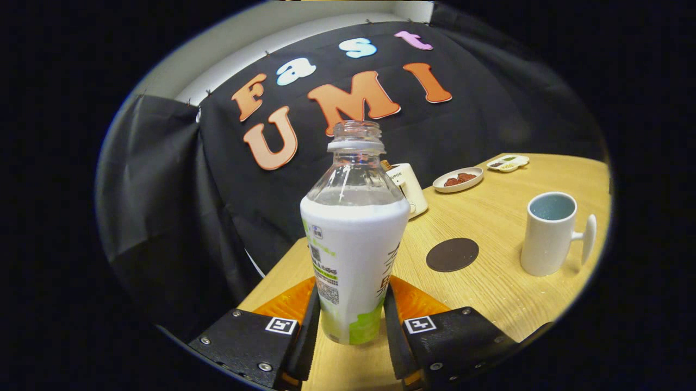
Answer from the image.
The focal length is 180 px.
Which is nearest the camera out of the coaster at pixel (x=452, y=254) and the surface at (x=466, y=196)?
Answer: The coaster at pixel (x=452, y=254)
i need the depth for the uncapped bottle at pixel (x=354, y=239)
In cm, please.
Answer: About 7.7 centimetres
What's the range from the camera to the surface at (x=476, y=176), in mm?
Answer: About 484 millimetres
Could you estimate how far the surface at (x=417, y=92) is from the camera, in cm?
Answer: About 65.8 centimetres
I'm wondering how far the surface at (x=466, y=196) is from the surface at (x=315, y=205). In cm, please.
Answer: About 46.0 centimetres
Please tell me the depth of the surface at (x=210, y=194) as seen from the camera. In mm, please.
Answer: About 754 millimetres
